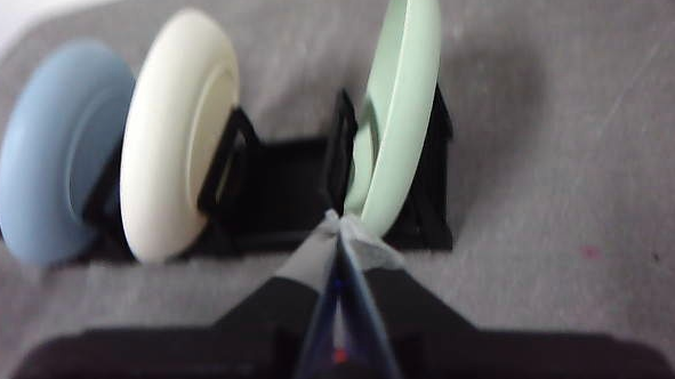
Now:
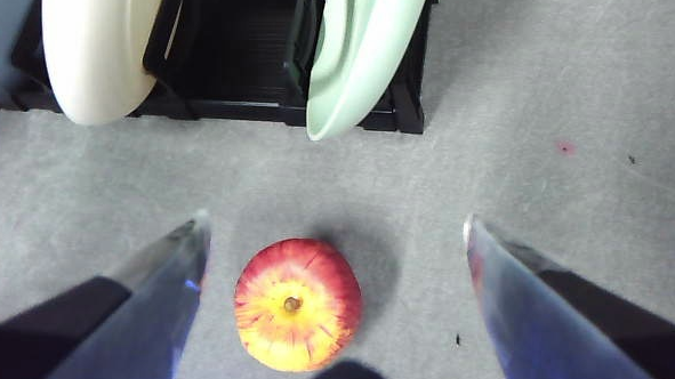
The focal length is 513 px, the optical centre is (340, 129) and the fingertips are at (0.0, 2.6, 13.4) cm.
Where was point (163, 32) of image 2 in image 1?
[216, 179]
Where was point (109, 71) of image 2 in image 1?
[170, 209]
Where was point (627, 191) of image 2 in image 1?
[657, 287]
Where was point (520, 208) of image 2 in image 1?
[555, 313]
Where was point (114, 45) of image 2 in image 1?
[176, 186]
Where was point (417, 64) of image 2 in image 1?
[438, 185]
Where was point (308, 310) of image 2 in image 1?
out of view
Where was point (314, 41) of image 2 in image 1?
[346, 176]
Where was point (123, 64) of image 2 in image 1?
[182, 204]
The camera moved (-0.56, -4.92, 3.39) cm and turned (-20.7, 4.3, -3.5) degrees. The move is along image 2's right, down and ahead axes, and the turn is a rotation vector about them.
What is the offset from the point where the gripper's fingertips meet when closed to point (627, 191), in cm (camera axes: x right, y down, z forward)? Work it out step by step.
Same point in image 1: (657, 287)
Lens distortion: small
Without the rotation = (657, 287) rotated by (20.7, -4.3, 3.5) degrees = (589, 111)
Shift in y = 111 - 191 = -80 px
Pixels from centre = 111 - 129 = -18 px
Depth = (focal length * move down - pixels from centre * move ahead) / shift = (513 * (-4.92) - (-18) * 3.39) / (-80) = (-2523.96 - (-61.02)) / (-80) = -2462.94 / (-80) = 30.8 cm
Right of the camera = (x - centre x) * depth / focal length = (627 - 340) * 30.8 / 513 = 17.2 cm
Down from the camera = (y - centre y) * depth / focal length = (191 - 129) * 30.8 / 513 = 3.7 cm
From the fingertips = (right, down, depth) - fingertips = (17.2, 3.7, 30.8) - (0.0, 2.6, 13.4) = (17.2, 1.1, 17.4) cm
Is that point where the fingertips would close? no
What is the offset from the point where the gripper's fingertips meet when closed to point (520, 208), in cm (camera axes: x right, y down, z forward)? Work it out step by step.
Same point in image 1: (555, 313)
Lens distortion: small
Without the rotation = (555, 313) rotated by (20.7, -4.3, 3.5) degrees = (494, 129)
Shift in y = 129 - 208 = -79 px
Pixels from centre = 129 - 129 = 0 px
Depth = (focal length * move down - pixels from centre * move ahead) / shift = (513 * (-4.92) - 0 * 3.39) / (-79) = (-2523.96 - 0) / (-79) = -2523.96 / (-79) = 31.9 cm
Right of the camera = (x - centre x) * depth / focal length = (520 - 340) * 31.9 / 513 = 11.2 cm
Down from the camera = (y - centre y) * depth / focal length = (208 - 129) * 31.9 / 513 = 4.9 cm
From the fingertips = (right, down, depth) - fingertips = (11.2, 4.9, 31.9) - (0.0, 2.6, 13.4) = (11.2, 2.3, 18.5) cm
Is that point where the fingertips would close? no
